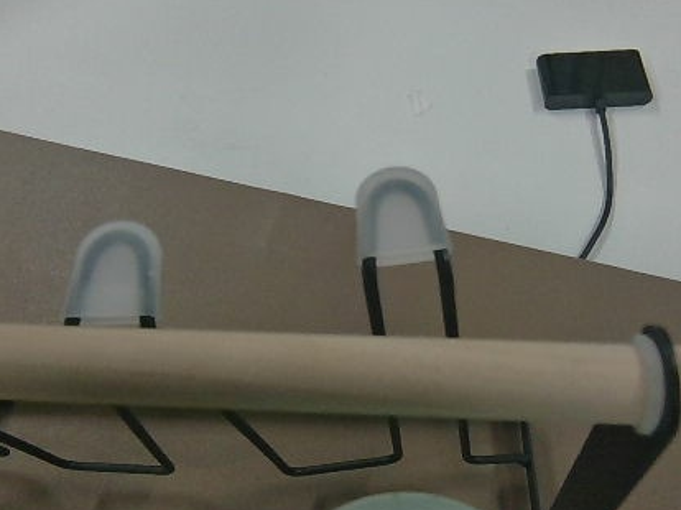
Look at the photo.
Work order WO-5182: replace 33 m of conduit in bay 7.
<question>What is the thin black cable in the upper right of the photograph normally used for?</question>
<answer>Carrying power or data</answer>
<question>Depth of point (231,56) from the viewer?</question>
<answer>Roughly 58.6 centimetres from the viewpoint.</answer>
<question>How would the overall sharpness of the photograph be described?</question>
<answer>Somewhat soft and grainy</answer>
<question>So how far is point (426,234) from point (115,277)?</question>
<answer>I'd say 7.0 centimetres.</answer>
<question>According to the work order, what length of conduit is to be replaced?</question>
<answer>33 m</answer>
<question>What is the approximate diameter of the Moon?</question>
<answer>About 3,475 kilometres</answer>
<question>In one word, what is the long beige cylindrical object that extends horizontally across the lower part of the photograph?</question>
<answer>Dowel</answer>
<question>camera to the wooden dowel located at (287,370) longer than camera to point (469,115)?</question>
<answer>No.</answer>
